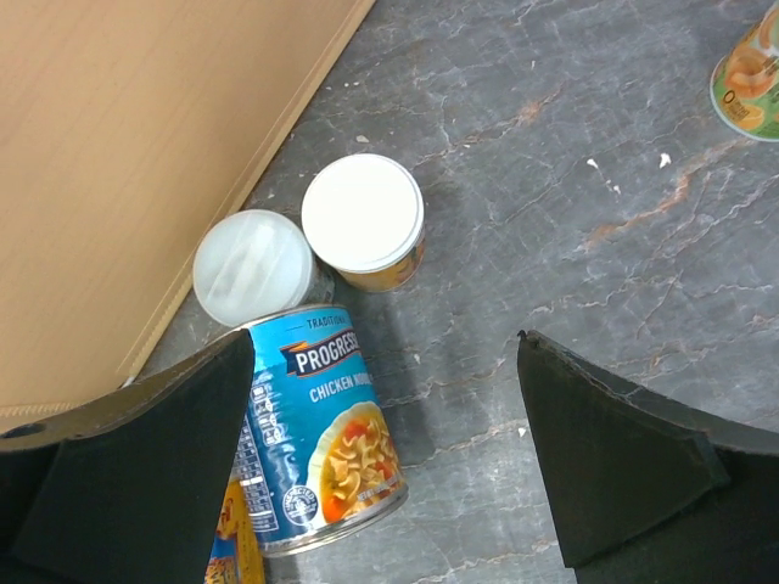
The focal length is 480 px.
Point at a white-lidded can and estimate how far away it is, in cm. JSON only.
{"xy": [363, 206], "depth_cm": 25.4}
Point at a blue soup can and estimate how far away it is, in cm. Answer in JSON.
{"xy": [318, 465], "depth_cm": 22.3}
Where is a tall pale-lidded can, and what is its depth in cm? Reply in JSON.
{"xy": [745, 79], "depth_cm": 29.1}
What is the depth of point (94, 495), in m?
0.070
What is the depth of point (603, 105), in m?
0.329
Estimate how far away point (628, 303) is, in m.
0.303
